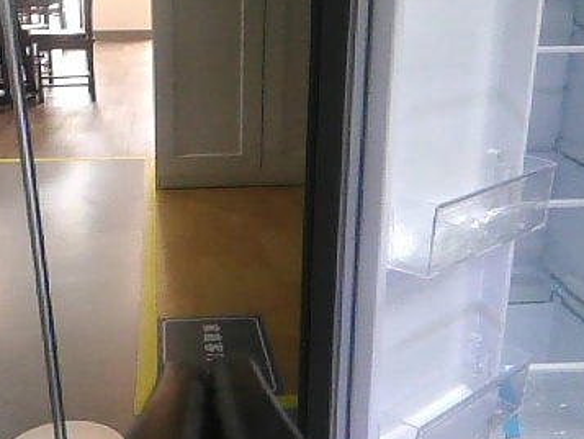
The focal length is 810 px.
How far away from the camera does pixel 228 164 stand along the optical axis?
3.857m

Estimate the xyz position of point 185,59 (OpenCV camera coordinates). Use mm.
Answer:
(-487, -733, 3673)

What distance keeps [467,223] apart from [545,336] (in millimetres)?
917

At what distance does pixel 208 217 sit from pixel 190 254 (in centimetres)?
45.9

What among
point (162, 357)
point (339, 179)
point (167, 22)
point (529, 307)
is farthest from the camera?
point (167, 22)

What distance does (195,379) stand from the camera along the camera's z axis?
112mm

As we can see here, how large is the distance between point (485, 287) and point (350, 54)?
17.59 inches

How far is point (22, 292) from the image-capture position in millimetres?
2592

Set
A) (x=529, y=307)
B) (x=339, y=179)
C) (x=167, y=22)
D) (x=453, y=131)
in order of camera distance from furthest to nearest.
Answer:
1. (x=167, y=22)
2. (x=529, y=307)
3. (x=453, y=131)
4. (x=339, y=179)

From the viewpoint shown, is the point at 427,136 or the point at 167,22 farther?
the point at 167,22

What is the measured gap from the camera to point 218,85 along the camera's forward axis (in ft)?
12.233

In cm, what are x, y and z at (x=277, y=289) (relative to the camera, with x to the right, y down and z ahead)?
(-4.9, 22.9, 267.1)

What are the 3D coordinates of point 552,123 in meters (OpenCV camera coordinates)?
(0.534, -0.199, 1.752)

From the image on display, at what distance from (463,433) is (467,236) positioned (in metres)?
0.361

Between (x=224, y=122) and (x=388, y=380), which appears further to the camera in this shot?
(x=224, y=122)

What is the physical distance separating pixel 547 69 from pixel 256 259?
1.460m

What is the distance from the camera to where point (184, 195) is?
12.060 ft

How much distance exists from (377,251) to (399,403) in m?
0.260

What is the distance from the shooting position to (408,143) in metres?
0.969

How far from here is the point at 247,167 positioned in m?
3.872

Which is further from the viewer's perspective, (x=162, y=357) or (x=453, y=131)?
(x=162, y=357)

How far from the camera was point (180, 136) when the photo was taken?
379.1 centimetres

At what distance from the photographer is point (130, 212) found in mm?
3415
